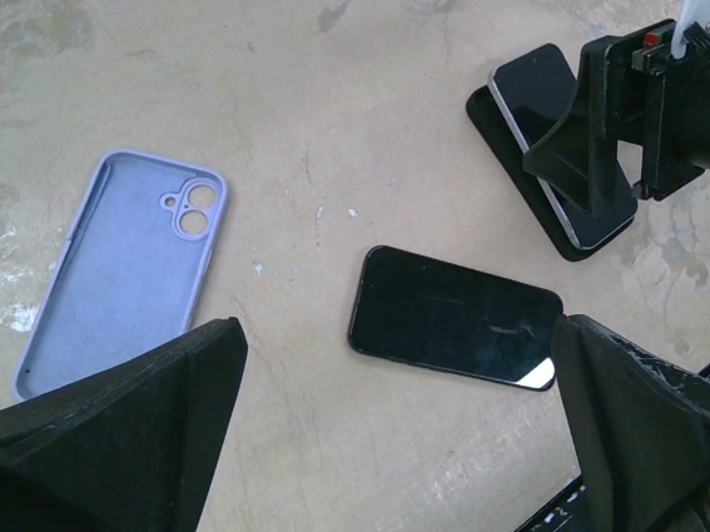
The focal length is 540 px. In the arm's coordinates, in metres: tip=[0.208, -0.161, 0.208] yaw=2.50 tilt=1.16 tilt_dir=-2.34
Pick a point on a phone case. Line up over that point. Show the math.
Phone case: pixel (134, 255)
Where the gripper would land: (322, 371)
Error right in the picture ≈ -0.113 m
Error up in the picture ≈ 0.063 m
Picture right, in the arm's axes = (cos(yaw), sin(yaw)) = (cos(2.50), sin(2.50)) = (-0.801, 0.598)
Picture up, in the arm's axes = (-sin(yaw), cos(yaw)) = (-0.598, -0.801)
Move = error right * picture right + error up * picture up = -0.113 * (-0.801, 0.598) + 0.063 * (-0.598, -0.801) = (0.053, -0.118) m
Target = tip + move = (0.208, -0.161) + (0.053, -0.118) = (0.261, -0.279) m
Distance to move = sqrt(0.053^2 + (-0.118)^2) = 0.129 m
Lined up to begin with (within 0.02 m)? 0.129 >= 0.02, so no
